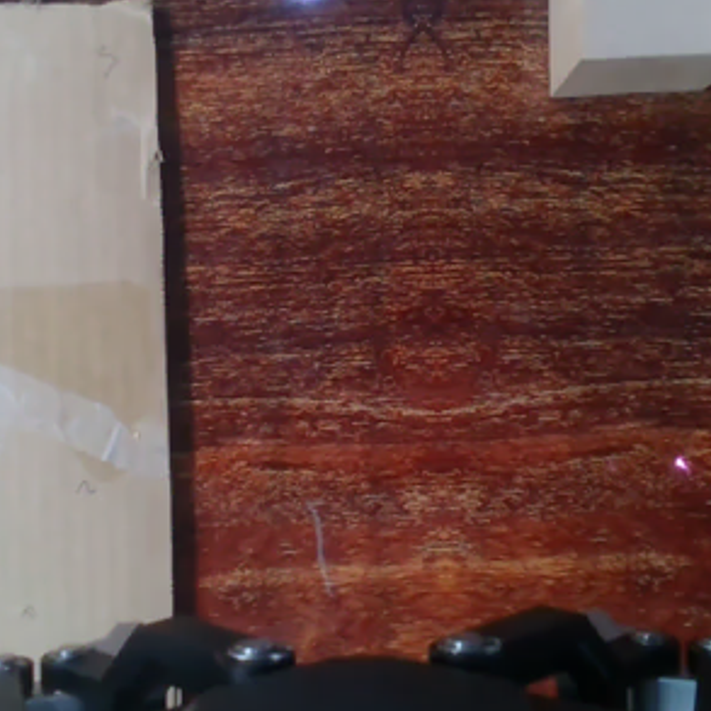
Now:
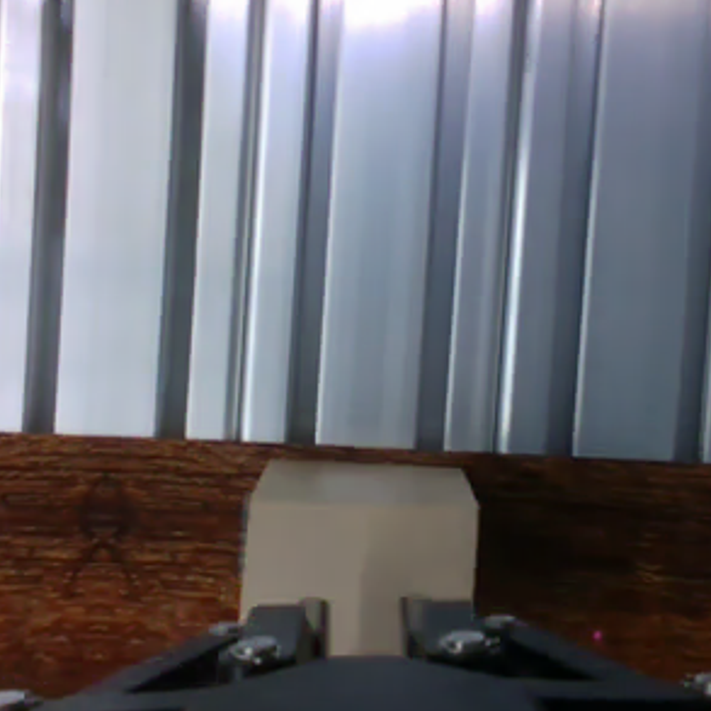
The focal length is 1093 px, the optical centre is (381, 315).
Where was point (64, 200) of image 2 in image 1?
out of view
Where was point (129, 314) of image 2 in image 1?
out of view
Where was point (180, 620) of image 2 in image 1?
[487, 82]
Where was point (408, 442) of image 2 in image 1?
out of view
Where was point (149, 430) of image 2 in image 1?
out of view
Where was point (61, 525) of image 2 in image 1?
[389, 14]
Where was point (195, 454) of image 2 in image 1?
out of view
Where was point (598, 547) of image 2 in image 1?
out of view
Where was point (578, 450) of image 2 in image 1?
out of view
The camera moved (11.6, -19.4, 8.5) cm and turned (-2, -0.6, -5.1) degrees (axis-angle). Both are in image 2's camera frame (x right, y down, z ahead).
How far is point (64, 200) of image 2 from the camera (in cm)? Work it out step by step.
In image 1: out of view, so can't triangulate
Depth by eye ≈ 33.7 cm
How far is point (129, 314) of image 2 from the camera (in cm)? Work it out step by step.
In image 1: out of view, so can't triangulate
Depth by eye ≈ 33.6 cm
